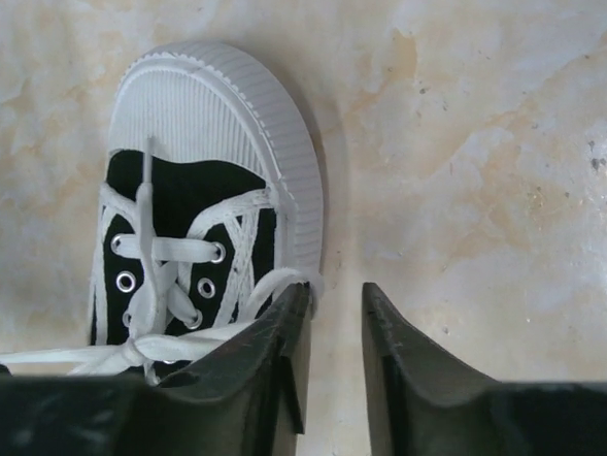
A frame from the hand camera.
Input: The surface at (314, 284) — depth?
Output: 20.3 cm from the camera.
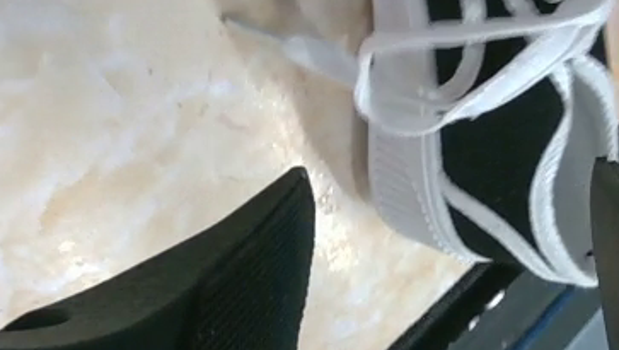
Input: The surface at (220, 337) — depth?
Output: 9.2 cm from the camera.
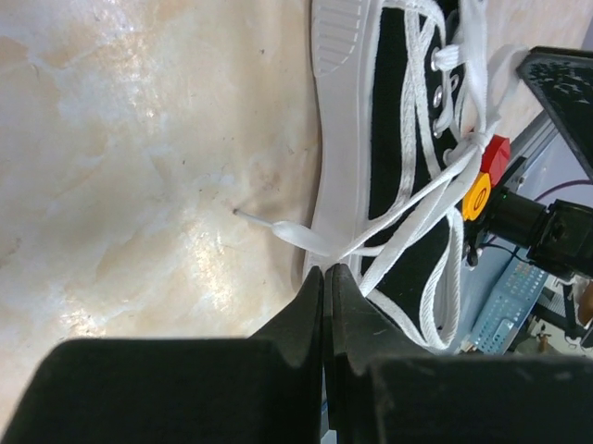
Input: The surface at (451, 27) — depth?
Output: 15.5 cm from the camera.
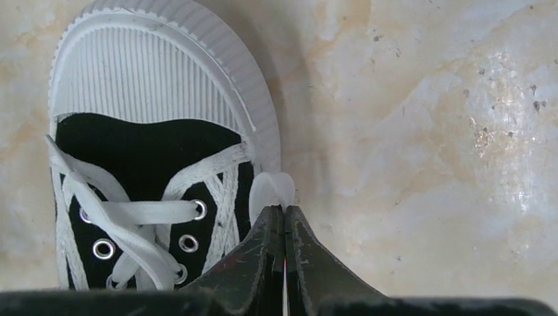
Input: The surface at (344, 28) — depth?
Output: 17.7 cm from the camera.
